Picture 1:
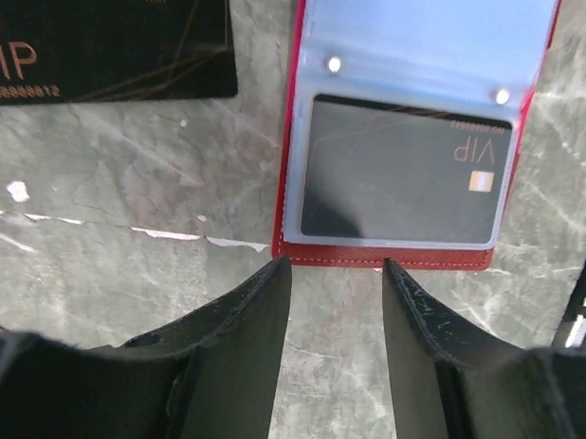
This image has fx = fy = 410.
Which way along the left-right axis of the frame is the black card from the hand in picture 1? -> right
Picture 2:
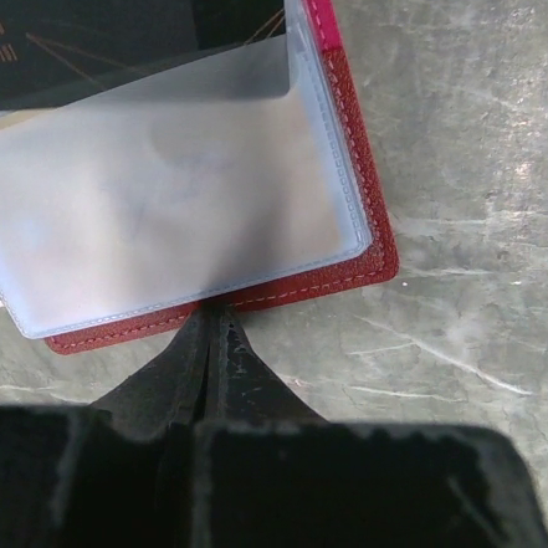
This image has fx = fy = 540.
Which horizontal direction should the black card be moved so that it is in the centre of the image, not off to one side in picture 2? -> right
